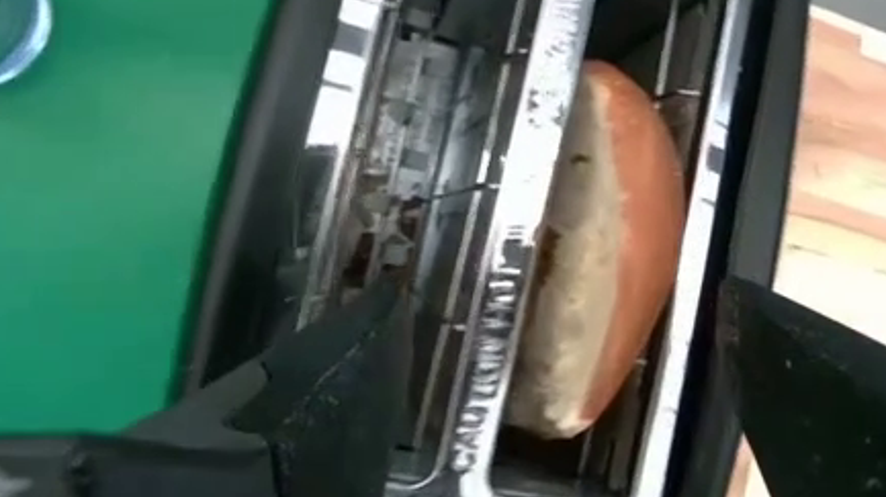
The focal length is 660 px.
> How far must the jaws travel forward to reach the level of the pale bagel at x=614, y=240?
4.1 cm
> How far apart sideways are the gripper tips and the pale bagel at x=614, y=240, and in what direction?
1.4 cm right
